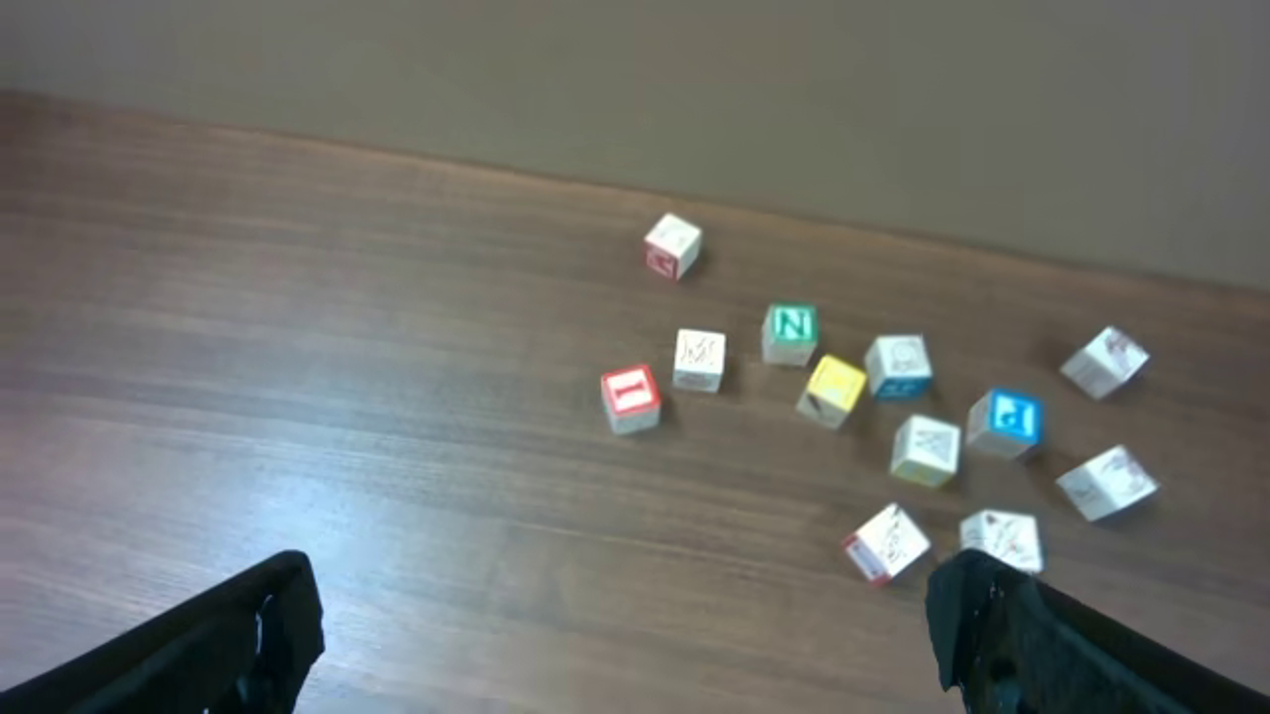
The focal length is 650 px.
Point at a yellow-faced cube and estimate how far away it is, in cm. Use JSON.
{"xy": [836, 385], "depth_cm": 40.4}
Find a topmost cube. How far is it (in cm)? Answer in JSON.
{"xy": [671, 240], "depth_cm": 46.0}
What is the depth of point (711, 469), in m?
0.406
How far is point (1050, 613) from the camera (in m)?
0.073
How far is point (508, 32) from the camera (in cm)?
42.8
